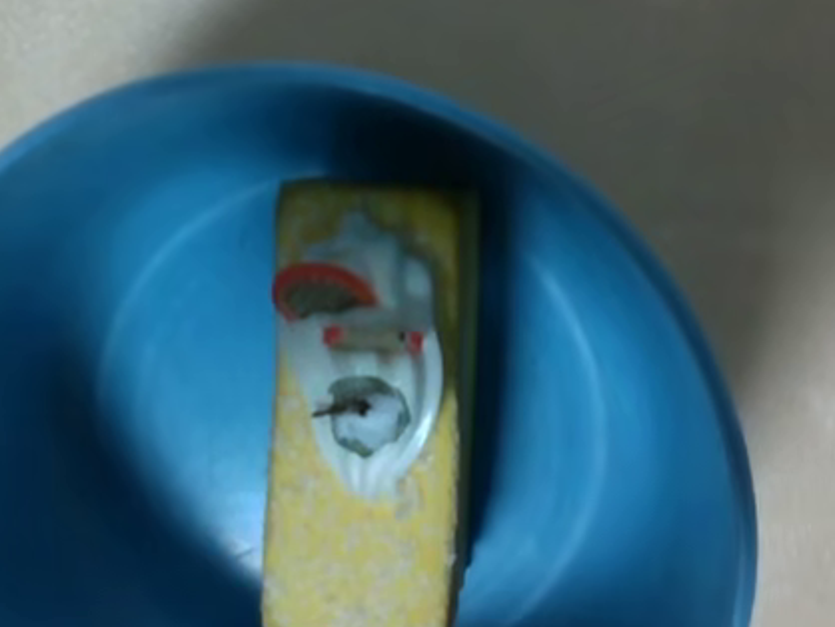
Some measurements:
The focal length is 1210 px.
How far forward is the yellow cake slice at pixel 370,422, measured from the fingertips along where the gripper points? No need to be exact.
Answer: about 36 mm
